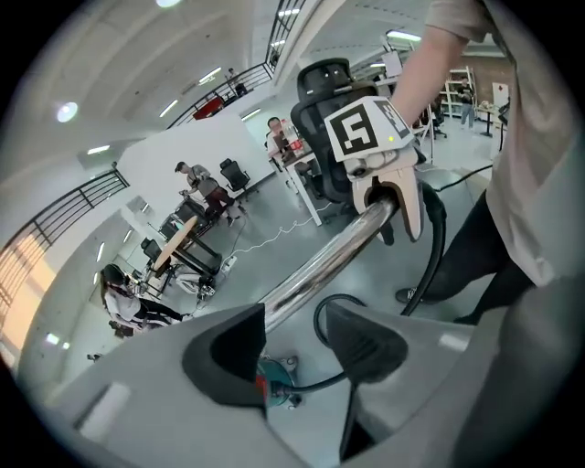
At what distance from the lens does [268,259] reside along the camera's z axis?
1.541 m

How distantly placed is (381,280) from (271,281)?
3.127ft

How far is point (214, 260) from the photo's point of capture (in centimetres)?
216.3

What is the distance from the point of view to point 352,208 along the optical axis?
1202 mm

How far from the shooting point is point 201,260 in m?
2.459

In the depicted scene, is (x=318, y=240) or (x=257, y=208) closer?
(x=318, y=240)

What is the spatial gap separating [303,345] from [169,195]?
4.776 meters

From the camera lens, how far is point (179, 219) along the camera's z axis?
318.1 cm

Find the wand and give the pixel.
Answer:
[320, 266]

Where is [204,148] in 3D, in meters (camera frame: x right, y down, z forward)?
(-2.395, -2.316, 2.913)

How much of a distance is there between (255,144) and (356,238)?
13.957ft

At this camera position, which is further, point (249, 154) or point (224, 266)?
point (249, 154)

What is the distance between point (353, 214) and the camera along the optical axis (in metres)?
1.178

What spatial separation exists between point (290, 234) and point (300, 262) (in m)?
0.459

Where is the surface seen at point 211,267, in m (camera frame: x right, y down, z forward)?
(-1.372, 0.520, 2.051)

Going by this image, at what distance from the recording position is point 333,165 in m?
0.742

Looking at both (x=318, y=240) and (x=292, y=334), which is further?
(x=318, y=240)

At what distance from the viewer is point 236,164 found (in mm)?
3221
